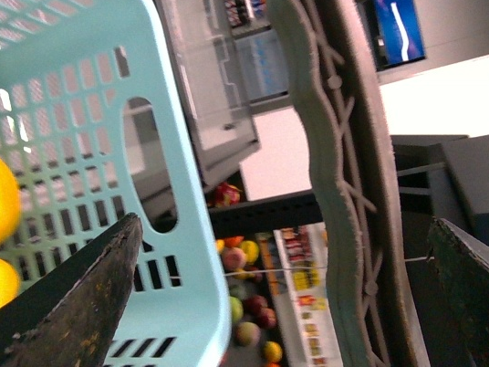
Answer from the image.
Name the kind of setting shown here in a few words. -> A produce display, likely in a store
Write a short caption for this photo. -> Gripper view beside a slotted plastic basket
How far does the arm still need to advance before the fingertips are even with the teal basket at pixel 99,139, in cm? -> Approximately 17.4 centimetres.
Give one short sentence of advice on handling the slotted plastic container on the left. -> Grip it firmly by its rim and keep it level so the contents don't roll out.
